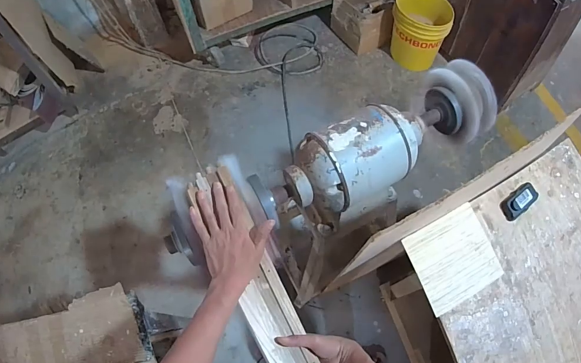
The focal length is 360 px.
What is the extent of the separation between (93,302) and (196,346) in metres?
0.458

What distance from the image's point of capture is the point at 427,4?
173.1 cm

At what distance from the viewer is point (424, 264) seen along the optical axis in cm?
67.5

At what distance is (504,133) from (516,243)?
52.48 inches

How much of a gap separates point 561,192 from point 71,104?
7.145ft

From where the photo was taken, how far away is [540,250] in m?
0.674

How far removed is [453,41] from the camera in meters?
1.754

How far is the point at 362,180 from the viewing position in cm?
72.3

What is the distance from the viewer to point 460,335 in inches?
24.37

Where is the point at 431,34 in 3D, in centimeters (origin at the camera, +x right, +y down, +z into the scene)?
(77.2, -75.5, 171.2)

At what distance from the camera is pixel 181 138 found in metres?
1.747

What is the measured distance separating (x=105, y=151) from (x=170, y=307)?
87.6cm

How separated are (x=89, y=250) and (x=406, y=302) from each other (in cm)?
138.7

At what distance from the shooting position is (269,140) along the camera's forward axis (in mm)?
1706

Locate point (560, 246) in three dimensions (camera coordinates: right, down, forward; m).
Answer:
(0.648, 0.169, 0.674)

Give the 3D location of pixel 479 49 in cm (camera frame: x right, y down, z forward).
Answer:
(101.4, -65.2, 161.6)

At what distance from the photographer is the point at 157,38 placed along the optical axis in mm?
1956
